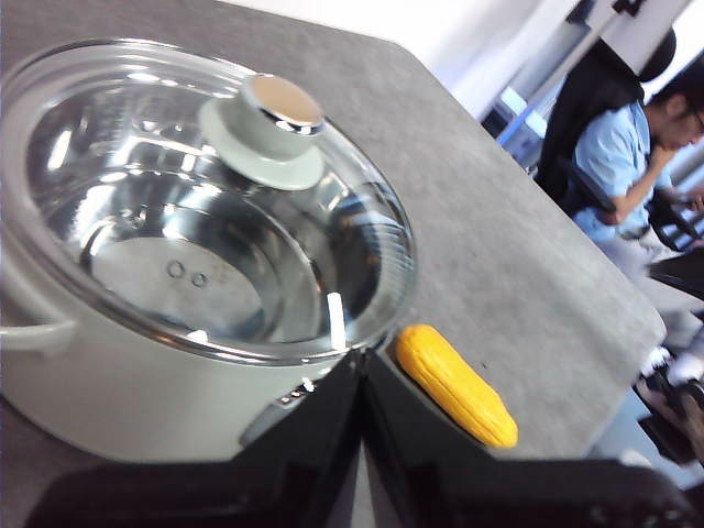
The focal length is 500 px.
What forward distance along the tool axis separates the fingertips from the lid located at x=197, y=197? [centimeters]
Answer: 25.3
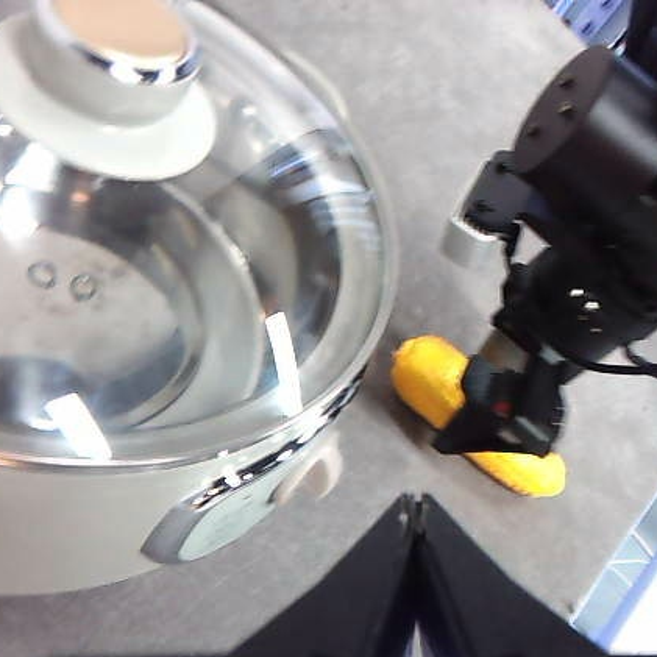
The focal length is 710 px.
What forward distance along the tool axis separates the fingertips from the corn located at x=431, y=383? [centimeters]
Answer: 27.8
